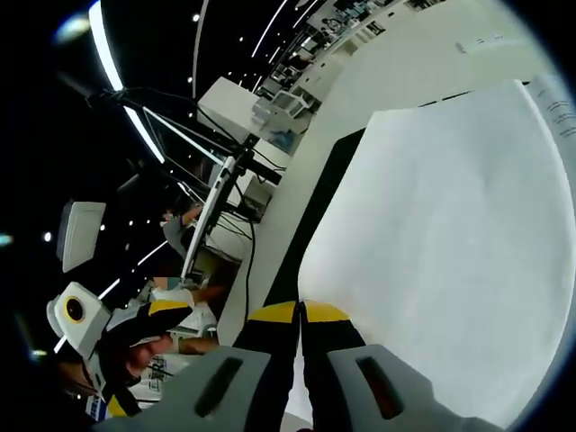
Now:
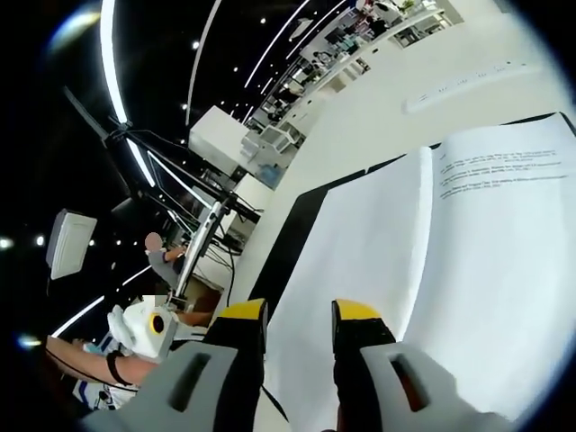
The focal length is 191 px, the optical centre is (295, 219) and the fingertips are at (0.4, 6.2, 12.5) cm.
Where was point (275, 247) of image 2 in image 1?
[311, 203]
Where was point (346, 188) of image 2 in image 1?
[401, 119]
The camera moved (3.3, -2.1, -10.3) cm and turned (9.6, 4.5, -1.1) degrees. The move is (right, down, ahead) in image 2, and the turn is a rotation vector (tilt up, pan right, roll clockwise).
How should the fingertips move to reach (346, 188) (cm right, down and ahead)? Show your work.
Same point in image 1: (401, 119)
Lens distortion: too large to triangulate
Estimated depth: about 26.9 cm
Right of the camera: about 7.4 cm
Down from the camera: about -4.6 cm
Offset = (right, down, depth) - fingertips = (7.4, -4.6, 26.9) - (0.4, 6.2, 12.5) = (7.0, -10.8, 14.4) cm
Between the fingers? no
